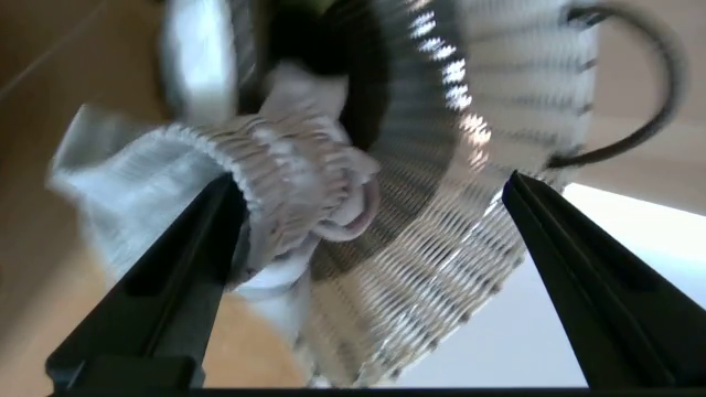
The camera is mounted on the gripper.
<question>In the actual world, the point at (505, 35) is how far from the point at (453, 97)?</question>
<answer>94 millimeters</answer>
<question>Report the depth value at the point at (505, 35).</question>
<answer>378 millimeters</answer>
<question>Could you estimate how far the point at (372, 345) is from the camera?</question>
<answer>380 millimeters</answer>
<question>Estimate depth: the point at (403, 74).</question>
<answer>500 millimeters</answer>
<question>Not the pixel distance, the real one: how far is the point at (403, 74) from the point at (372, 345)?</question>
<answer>355 millimeters</answer>
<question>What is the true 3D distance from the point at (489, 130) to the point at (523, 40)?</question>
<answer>100 millimeters</answer>
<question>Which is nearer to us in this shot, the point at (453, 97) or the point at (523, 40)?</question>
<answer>the point at (523, 40)</answer>
